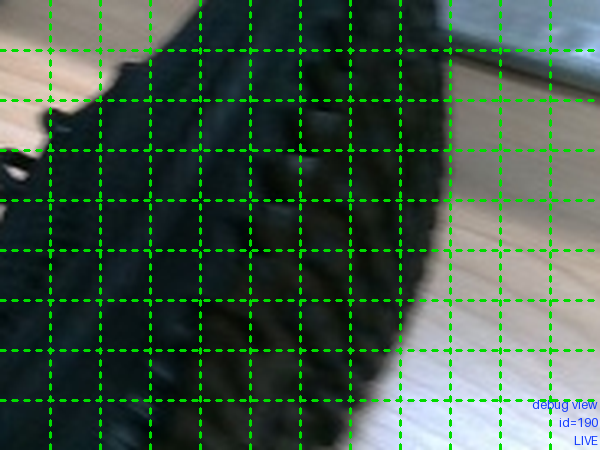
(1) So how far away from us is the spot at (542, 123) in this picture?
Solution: Close to 241 millimetres.
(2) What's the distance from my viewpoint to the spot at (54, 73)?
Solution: Its depth is about 267 millimetres.
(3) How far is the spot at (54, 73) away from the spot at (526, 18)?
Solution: They're about 175 millimetres apart.
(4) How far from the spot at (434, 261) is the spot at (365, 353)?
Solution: Best guess: 55 millimetres.
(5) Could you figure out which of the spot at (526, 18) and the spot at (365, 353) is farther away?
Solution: The spot at (526, 18) is further away.
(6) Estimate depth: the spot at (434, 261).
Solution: I'd say 216 millimetres.
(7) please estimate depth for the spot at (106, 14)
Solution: 284 millimetres.
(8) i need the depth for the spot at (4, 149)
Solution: About 247 millimetres from the camera.
